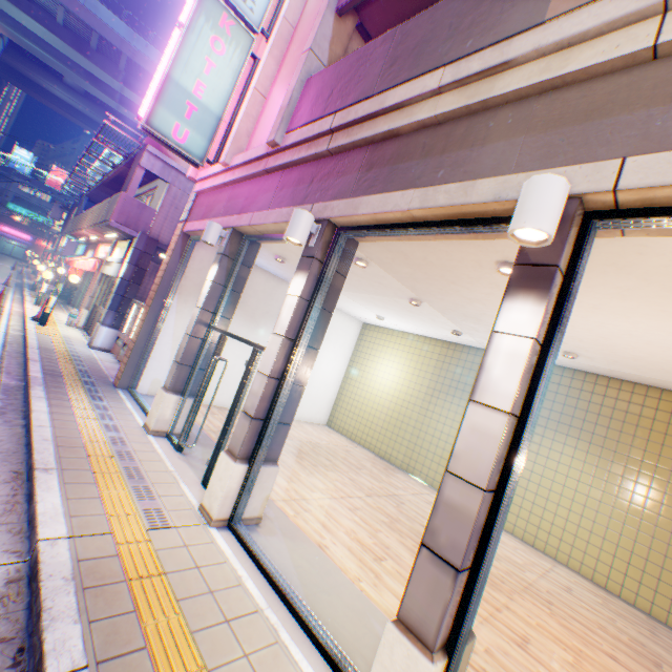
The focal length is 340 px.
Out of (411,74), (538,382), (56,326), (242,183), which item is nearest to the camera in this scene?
(538,382)

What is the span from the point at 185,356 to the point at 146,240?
7866mm

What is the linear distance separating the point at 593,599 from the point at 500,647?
3896mm

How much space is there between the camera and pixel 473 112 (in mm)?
3379

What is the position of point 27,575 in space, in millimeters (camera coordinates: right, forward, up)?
(-2669, 2910, -2078)

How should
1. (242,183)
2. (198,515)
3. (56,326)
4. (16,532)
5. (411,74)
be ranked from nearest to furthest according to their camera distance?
(16,532) < (411,74) < (198,515) < (242,183) < (56,326)

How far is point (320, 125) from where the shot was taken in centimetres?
503

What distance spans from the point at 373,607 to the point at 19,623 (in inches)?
127

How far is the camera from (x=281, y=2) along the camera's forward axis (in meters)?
8.38

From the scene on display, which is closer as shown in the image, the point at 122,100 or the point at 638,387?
the point at 638,387

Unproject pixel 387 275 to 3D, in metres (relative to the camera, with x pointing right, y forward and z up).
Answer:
(1.01, 6.55, 1.18)

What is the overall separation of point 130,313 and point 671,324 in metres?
14.0

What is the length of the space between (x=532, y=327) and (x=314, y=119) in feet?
15.3

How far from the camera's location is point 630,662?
4.65m

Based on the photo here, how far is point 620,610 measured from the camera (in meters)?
6.19

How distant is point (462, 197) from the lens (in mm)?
3168

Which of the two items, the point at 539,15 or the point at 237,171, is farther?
the point at 237,171

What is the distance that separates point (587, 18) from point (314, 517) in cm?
656

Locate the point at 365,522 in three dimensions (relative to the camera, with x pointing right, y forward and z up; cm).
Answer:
(53, 596, -331)

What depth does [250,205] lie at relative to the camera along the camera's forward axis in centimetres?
636

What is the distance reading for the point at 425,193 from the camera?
11.5 feet

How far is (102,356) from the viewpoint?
11031mm

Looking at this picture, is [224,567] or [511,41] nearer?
[511,41]
